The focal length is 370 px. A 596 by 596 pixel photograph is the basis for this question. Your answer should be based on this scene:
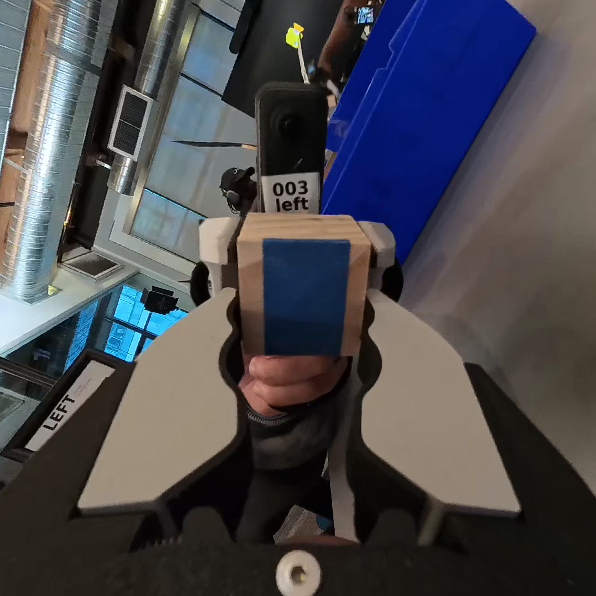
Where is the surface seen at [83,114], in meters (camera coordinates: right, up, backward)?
(-1.788, 1.522, -3.231)

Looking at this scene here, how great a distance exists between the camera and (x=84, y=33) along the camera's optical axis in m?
2.872

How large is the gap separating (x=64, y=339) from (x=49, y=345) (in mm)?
163

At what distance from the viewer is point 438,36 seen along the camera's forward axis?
1.086 feet

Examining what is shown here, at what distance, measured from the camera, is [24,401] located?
12.575ft

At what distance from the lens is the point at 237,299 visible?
12.0cm

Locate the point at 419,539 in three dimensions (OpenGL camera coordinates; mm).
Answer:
(22, -43, -63)

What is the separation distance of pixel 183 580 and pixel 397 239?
1.215 feet

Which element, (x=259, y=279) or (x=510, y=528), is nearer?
(x=510, y=528)

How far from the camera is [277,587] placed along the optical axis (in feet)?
0.151

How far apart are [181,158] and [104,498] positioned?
218.71 inches

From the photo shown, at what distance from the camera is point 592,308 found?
0.518 ft

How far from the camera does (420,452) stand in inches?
2.68

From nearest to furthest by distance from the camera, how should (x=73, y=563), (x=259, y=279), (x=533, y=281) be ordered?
1. (x=73, y=563)
2. (x=259, y=279)
3. (x=533, y=281)

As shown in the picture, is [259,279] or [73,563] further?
[259,279]

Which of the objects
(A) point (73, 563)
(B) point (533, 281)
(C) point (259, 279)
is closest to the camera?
(A) point (73, 563)

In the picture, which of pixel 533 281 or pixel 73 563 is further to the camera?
pixel 533 281

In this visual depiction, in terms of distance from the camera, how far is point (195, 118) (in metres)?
4.909

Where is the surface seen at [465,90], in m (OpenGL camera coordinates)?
(0.155, 0.188, -0.348)

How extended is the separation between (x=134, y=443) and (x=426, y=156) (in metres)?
0.369

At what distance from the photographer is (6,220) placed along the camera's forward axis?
3701mm

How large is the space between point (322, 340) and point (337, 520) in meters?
0.230
